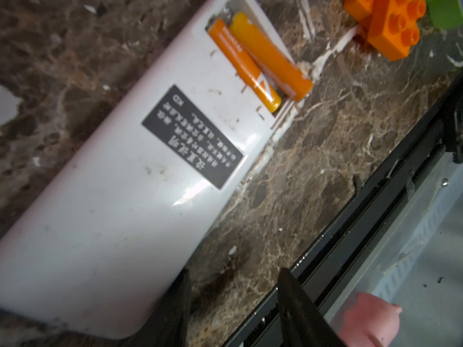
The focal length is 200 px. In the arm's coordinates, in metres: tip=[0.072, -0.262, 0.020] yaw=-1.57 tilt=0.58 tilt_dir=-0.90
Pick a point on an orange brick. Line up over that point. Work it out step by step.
Orange brick: pixel (393, 34)
Where the gripper would land: (219, 265)
Error right in the picture ≈ 0.107 m
Error up in the picture ≈ 0.123 m
Picture right, in the arm's axes = (cos(yaw), sin(yaw)) = (cos(-1.57), sin(-1.57)) = (0.001, -1.000)
Picture up, in the arm's axes = (-sin(yaw), cos(yaw)) = (1.000, 0.001)
Move = error right × picture right + error up × picture up = 0.107 × (0.001, -1.000) + 0.123 × (1.000, 0.001) = (0.123, -0.107) m
Target = tip + move = (0.072, -0.262) + (0.123, -0.107) = (0.195, -0.369) m
Distance to move = √(0.123² + (-0.107)²) = 0.163 m
Lined up already (within 0.02 m)? 0.163 ≥ 0.02, so no
